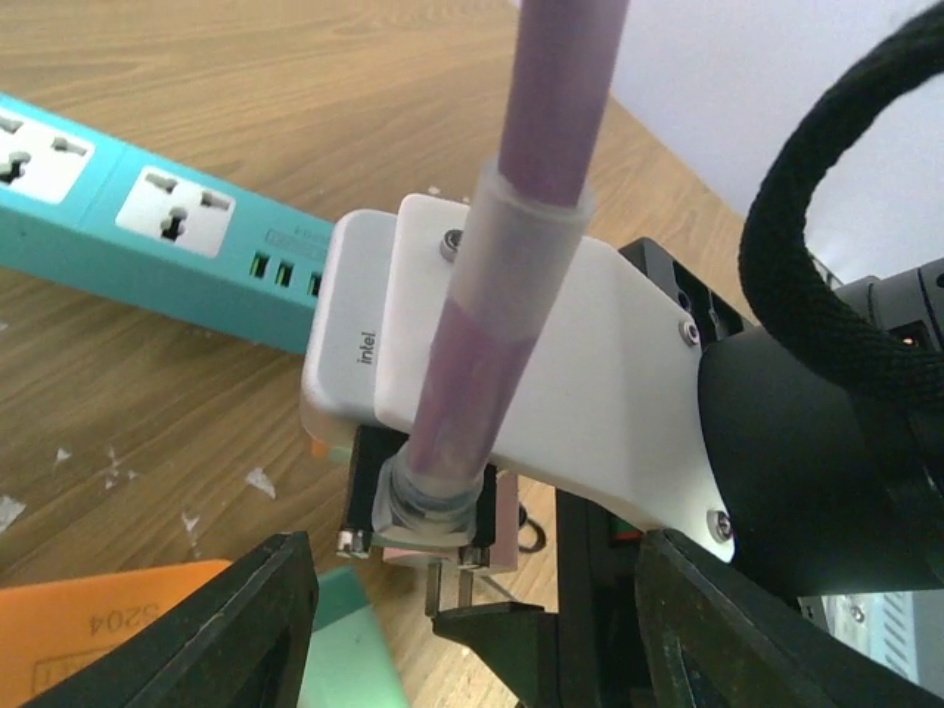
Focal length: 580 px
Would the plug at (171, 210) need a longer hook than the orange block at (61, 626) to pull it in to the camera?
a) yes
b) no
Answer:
a) yes
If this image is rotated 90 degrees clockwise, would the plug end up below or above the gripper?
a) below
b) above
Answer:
b) above
